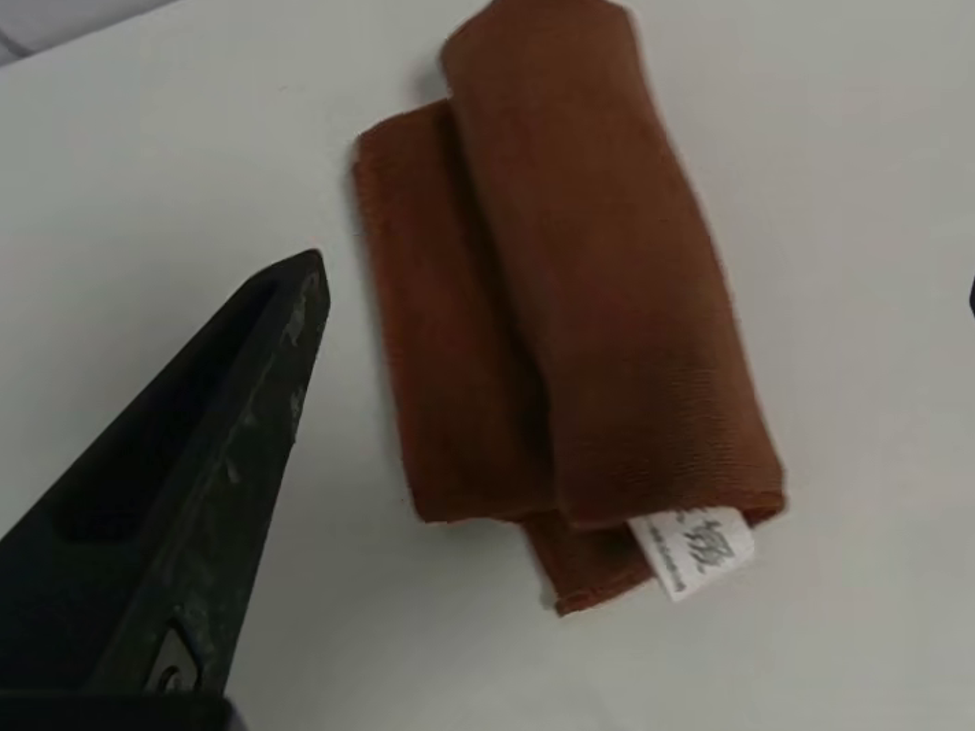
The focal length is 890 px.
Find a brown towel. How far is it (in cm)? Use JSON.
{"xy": [582, 425], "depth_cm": 21.7}
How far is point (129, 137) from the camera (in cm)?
31.6
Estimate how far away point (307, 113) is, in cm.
31.3
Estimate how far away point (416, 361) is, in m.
0.26
